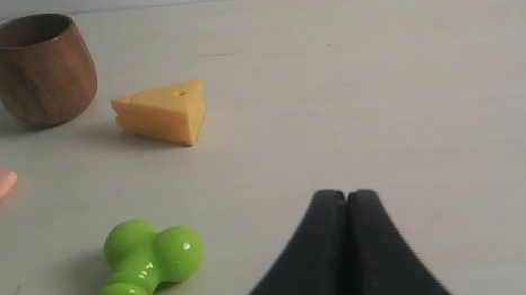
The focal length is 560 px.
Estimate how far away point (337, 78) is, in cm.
50.9
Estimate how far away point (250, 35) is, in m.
0.588
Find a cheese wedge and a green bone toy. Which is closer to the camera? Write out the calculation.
Cheese wedge: pixel (167, 114), depth ~ 42.5 cm
Green bone toy: pixel (145, 257), depth ~ 31.1 cm
Depths: 31.1 < 42.5
Closer: green bone toy
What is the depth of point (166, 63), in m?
0.546
